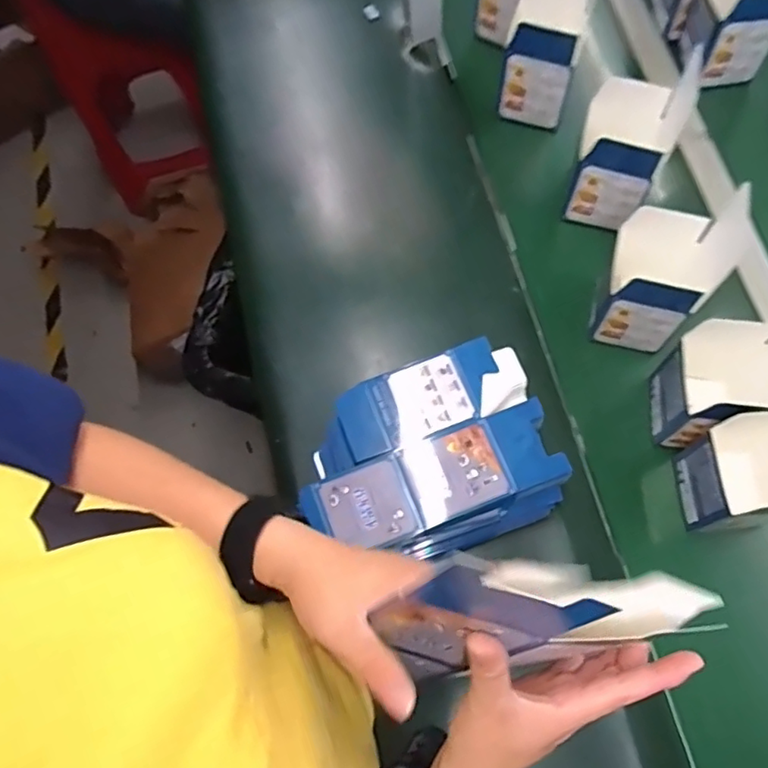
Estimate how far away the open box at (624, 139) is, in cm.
65.2
